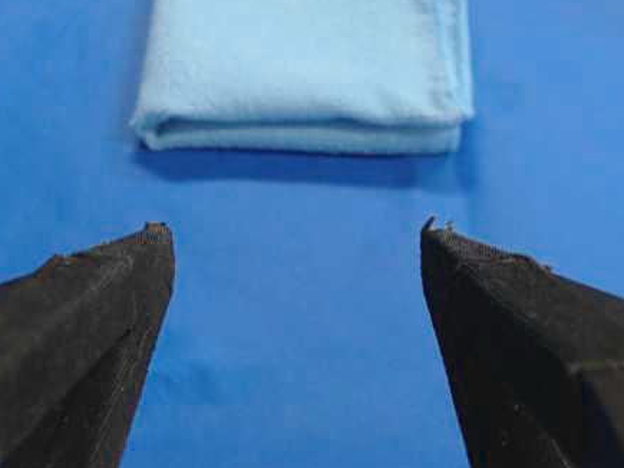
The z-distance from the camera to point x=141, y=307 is 14.3 centimeters.
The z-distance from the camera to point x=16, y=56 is 42.9 centimeters.
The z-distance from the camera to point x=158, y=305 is 15.5 centimeters.
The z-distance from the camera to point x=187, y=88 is 39.2 centimeters.
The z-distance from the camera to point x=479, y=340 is 13.1 centimeters.
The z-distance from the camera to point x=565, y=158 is 40.5 centimeters.
